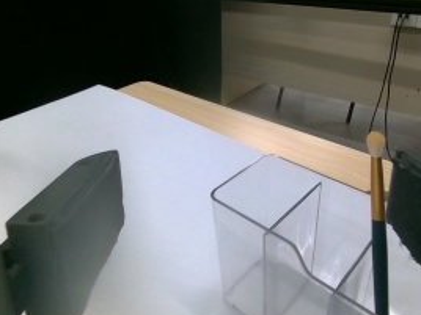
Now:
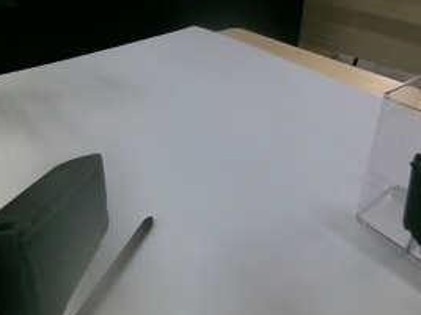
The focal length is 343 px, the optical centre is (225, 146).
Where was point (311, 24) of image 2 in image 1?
[234, 57]
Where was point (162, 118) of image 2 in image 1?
hidden
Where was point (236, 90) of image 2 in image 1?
[129, 159]
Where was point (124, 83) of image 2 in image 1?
[14, 163]
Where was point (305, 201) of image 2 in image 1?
[177, 286]
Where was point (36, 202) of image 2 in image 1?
on the gripper
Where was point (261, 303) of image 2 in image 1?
out of view
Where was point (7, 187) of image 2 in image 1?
out of view
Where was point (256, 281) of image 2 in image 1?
out of view
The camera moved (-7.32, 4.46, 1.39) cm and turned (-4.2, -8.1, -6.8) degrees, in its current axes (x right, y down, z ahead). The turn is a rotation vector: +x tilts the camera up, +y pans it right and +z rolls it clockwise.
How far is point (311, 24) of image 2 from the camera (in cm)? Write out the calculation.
Match in image 1: (234, 57)
Lens distortion: small
Corrected for the turn = (234, 57) rotated by (4.2, 8.1, 6.8) degrees = (296, 33)
Parallax in x = 296 - 311 = -15 px
Pixels from centre = 296 - 225 = 71 px
Depth = (focal length · move right - pixels from centre · move ahead) / parallax = (343 · (-7.32) - 71 · 1.39) / (-15) = (-2510.76 - 98.69) / (-15) = -2609.45 / (-15) = 174.0 cm
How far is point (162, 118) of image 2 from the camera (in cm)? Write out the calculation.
Match in image 1: hidden, so can't triangulate
Estimated depth ≈ 38.2 cm
